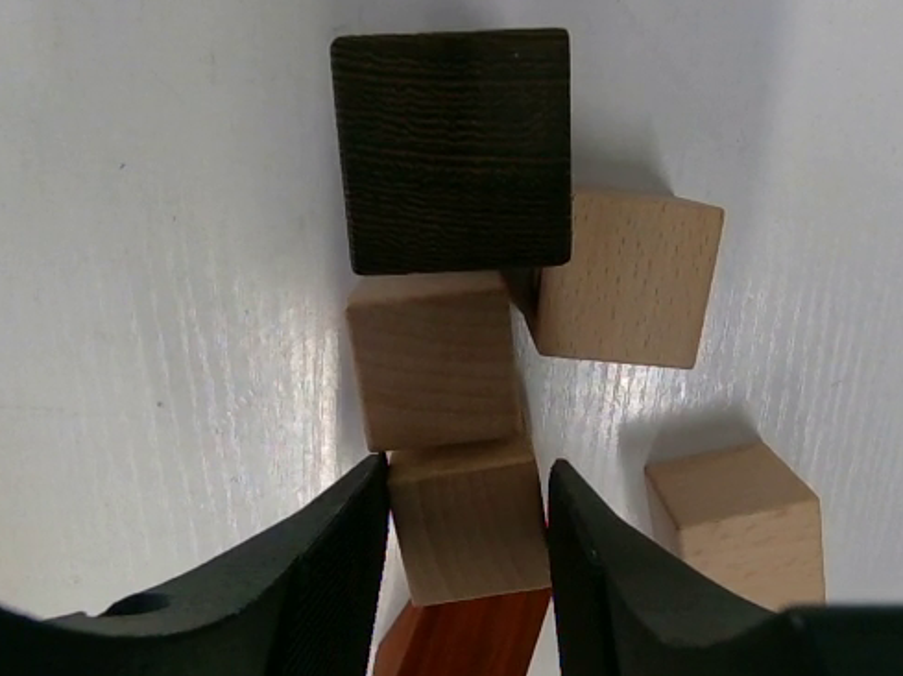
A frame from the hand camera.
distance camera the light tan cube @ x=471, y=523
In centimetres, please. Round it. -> ~14 cm
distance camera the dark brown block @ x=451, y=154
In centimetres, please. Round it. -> ~9 cm
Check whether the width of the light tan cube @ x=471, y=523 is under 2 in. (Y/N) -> Y
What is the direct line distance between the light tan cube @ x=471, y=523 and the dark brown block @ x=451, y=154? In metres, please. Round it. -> ~0.07 m
